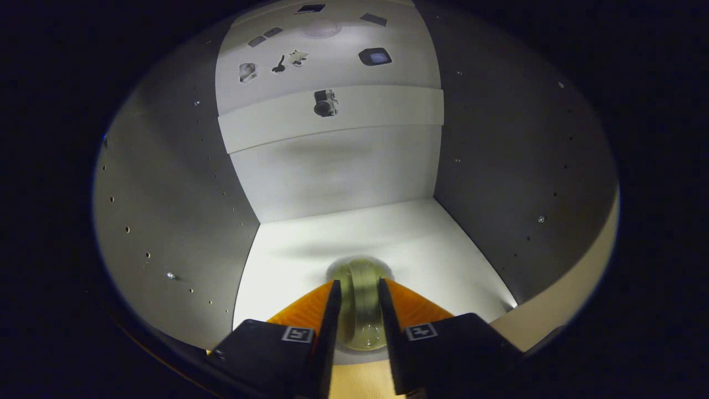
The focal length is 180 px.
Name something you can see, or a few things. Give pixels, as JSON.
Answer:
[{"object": "open cabinet", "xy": [178, 210]}, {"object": "white back wall", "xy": [338, 172]}, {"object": "pale horizontal strip", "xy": [387, 111]}]

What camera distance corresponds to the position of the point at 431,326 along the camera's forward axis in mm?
57

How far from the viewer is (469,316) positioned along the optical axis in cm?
5.6

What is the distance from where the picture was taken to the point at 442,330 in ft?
0.171

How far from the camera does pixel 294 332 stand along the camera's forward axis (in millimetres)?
56

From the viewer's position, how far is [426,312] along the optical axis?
7.7cm

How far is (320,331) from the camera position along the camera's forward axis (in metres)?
0.065

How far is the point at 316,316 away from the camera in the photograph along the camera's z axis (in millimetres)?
79
